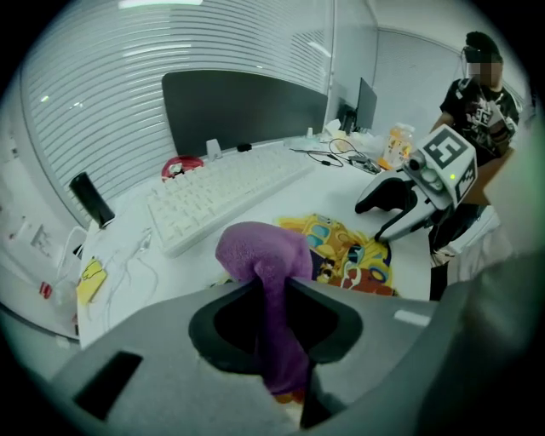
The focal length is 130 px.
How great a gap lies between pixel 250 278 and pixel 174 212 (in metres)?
0.135

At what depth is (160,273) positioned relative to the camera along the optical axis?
118 mm

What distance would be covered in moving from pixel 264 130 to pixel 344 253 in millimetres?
488

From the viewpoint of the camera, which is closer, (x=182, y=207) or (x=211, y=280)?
(x=211, y=280)

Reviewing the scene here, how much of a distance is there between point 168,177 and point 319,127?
811mm

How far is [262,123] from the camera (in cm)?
41.3

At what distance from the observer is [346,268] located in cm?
13.7

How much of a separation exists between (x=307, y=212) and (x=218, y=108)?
0.373 metres

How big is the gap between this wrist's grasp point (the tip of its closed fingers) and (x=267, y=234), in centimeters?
3.9

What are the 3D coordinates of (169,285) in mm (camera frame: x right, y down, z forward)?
(-115, 79, 111)

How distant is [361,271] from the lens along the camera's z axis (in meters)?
0.134

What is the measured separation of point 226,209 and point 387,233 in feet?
0.749

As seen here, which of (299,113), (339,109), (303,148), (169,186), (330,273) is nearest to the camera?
(330,273)

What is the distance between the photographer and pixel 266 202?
218mm

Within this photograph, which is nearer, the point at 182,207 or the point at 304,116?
the point at 182,207

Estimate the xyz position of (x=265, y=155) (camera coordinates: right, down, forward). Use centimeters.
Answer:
(-1.7, -14.1, 28.4)

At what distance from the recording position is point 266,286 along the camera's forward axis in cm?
9.2

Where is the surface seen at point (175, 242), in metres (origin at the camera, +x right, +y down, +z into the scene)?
(-0.112, 0.031, 0.127)

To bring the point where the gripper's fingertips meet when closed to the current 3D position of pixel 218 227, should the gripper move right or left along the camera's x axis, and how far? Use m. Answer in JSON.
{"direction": "left", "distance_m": 0.083}

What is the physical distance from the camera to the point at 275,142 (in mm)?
505

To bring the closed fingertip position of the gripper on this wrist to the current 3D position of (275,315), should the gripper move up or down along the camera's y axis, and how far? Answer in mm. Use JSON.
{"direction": "down", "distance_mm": 28}

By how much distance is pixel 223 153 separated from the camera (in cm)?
38.1

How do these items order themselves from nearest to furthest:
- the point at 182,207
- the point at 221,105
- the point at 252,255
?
the point at 252,255, the point at 182,207, the point at 221,105

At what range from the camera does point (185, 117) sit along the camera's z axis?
0.794ft

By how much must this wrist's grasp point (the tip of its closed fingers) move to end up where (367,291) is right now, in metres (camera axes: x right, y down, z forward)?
(0.101, 0.034, 0.005)

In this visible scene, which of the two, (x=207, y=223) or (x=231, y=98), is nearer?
(x=207, y=223)

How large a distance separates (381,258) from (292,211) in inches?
5.99
